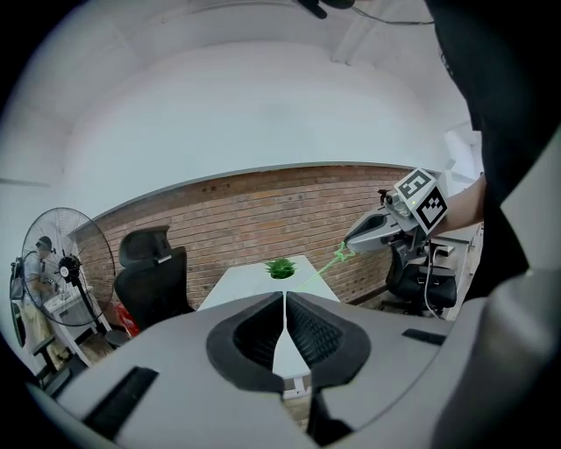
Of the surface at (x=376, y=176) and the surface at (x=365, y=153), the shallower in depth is the surface at (x=365, y=153).
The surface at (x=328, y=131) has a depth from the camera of 35.5 inches.
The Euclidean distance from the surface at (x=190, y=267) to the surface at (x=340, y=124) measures 68.5 inches.
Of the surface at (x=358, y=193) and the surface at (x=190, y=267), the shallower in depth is the surface at (x=190, y=267).
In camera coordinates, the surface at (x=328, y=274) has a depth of 45.1 inches.
